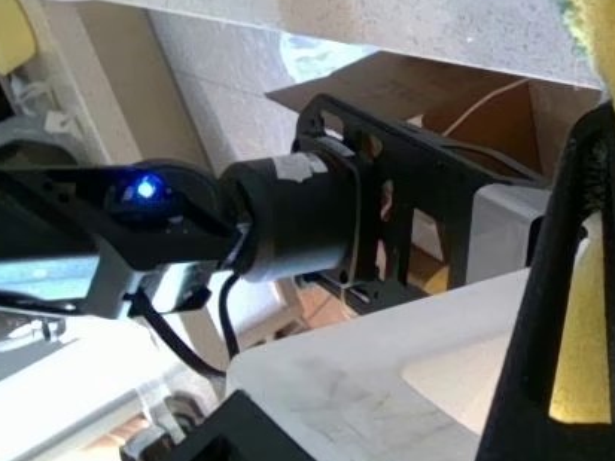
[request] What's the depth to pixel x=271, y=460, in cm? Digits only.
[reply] 33.6
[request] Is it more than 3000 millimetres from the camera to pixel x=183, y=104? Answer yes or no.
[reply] yes
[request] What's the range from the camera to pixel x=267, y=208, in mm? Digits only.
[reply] 664
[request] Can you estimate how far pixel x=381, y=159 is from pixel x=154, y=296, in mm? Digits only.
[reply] 181
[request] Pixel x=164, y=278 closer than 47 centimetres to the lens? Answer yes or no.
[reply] no
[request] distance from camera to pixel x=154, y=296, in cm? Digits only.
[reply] 61.5
